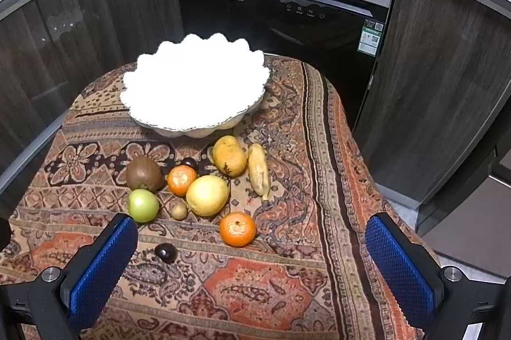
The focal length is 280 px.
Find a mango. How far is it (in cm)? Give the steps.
Location: (229, 156)
Edge pixels: (216, 166), (242, 148)
Size in the image = sqrt((242 - 216)^2 + (166 - 148)^2) = 32 px
Actual size ≈ 4.9 cm
Distance = focal length * actual size / size in the image = 280 * 4.9 / 32 = 42.9 cm
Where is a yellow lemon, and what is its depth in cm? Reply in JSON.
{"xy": [207, 195], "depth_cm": 35.3}
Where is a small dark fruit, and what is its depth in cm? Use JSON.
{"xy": [164, 252], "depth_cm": 32.5}
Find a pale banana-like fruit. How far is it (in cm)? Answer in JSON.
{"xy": [259, 169], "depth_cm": 40.5}
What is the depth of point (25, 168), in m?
0.527
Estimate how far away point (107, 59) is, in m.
0.665
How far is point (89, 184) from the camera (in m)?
0.409
